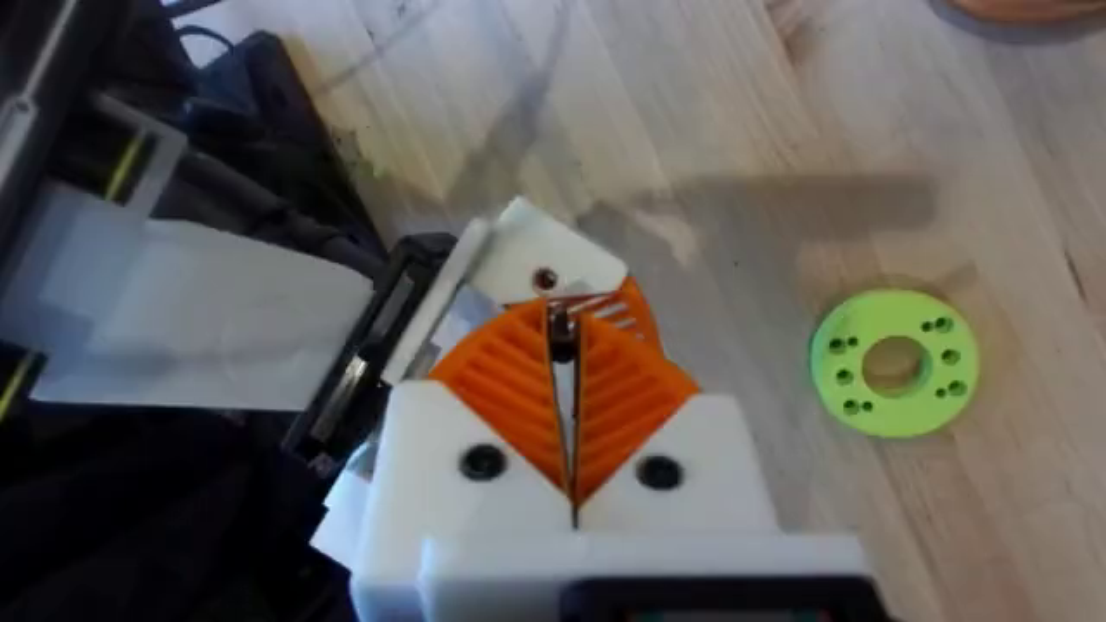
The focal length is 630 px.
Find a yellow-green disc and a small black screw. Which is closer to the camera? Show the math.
Yellow-green disc: at (904, 412), depth ~ 37.0 cm
Small black screw: at (481, 460), depth ~ 14.1 cm
Comparison: 14.1 < 37.0
Closer: small black screw
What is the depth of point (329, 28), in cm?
42.5
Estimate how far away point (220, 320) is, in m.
0.196
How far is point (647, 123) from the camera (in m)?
0.391
